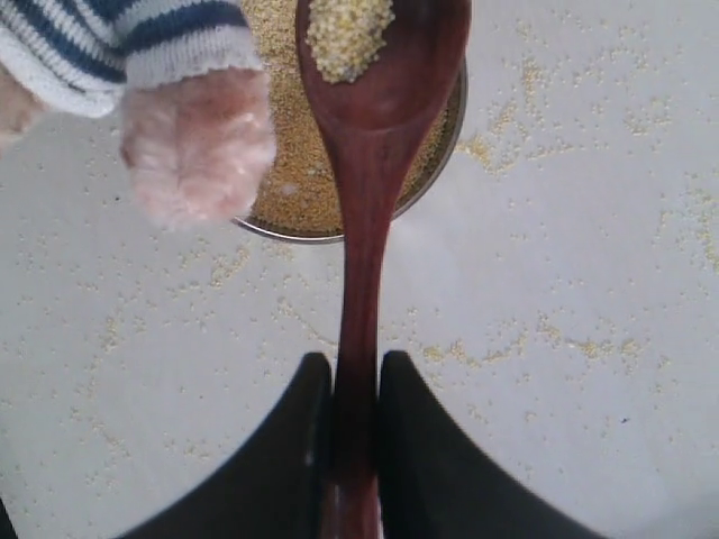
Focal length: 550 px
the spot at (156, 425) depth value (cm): 32.3
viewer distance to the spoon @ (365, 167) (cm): 10.8
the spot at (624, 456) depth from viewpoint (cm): 30.3
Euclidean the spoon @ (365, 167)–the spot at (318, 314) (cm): 21.3
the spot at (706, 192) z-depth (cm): 29.6
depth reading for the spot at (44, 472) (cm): 33.0
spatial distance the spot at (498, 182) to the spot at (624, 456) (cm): 16.4
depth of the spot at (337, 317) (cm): 31.2
